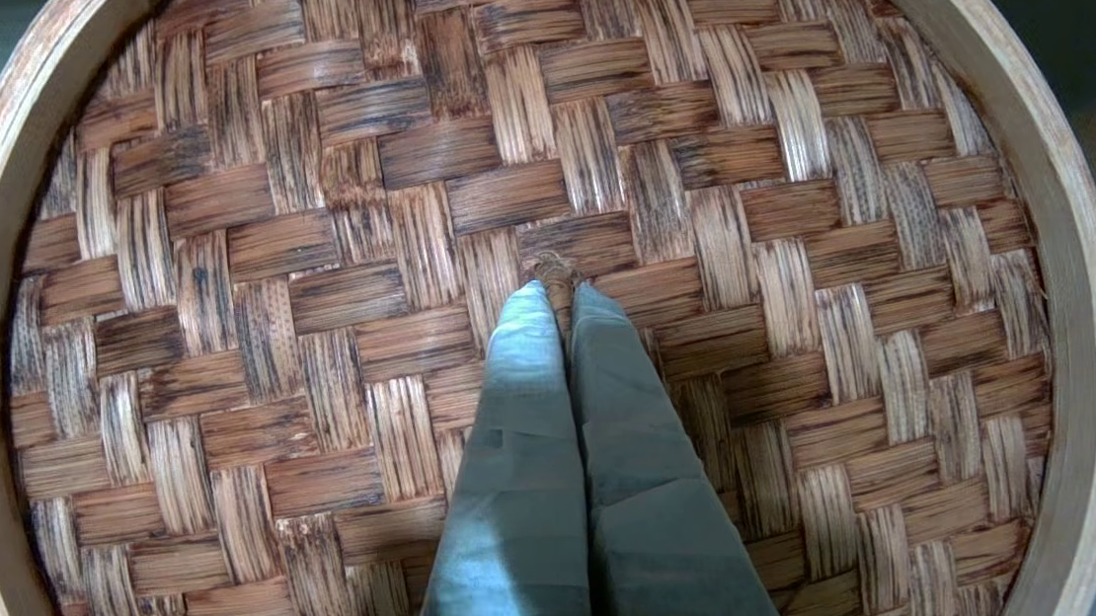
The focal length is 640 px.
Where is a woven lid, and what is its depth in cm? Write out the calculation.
Position in the image: (378, 122)
Edge pixels: (15, 310), (1044, 310)
Size in the image = 1044 - 15 = 1029 px
Physical size ~ 27.7 cm
Depth = focal length * physical size / size in the image = 640 * 27.7 / 1029 = 17.2 cm
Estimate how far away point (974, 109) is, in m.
0.177
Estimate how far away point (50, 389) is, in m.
0.167
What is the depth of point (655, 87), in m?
0.171
